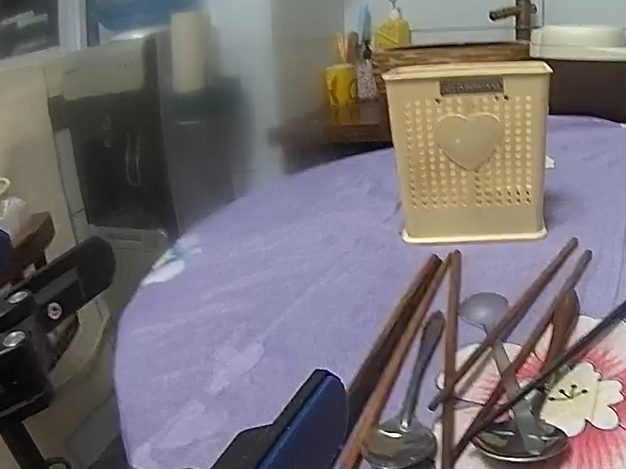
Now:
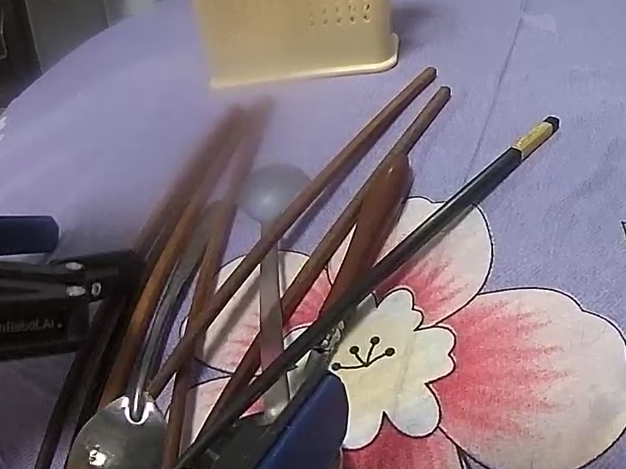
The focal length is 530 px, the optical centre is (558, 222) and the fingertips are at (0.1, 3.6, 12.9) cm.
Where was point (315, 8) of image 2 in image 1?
[491, 190]
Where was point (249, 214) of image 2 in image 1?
[468, 320]
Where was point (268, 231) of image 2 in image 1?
[492, 330]
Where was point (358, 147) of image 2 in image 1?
[539, 284]
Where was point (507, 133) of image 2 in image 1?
out of view
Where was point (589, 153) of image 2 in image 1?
out of view
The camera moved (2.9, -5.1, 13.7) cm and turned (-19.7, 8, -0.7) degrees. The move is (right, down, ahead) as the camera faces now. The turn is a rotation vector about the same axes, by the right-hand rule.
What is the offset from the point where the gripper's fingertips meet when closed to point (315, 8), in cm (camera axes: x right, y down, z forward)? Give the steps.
Same point in image 1: (491, 190)
Lens distortion: too large to triangulate
Depth by eye ≈ 27.9 cm
Right of the camera ≈ -14.8 cm
Down from the camera ≈ -13.1 cm
From the fingertips = (right, down, depth) - fingertips = (-14.8, -13.1, 27.9) - (0.1, 3.6, 12.9) = (-14.9, -16.7, 15.0) cm
Between the fingers? no
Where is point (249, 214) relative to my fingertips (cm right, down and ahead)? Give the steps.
Same point in image 1: (468, 320)
Lens distortion: too large to triangulate
Depth by eye ≈ 21.0 cm
Right of the camera ≈ -14.0 cm
Down from the camera ≈ -0.3 cm
From the fingertips = (right, down, depth) - fingertips = (-14.0, -0.3, 21.0) - (0.1, 3.6, 12.9) = (-14.1, -3.9, 8.1) cm
Between the fingers? no
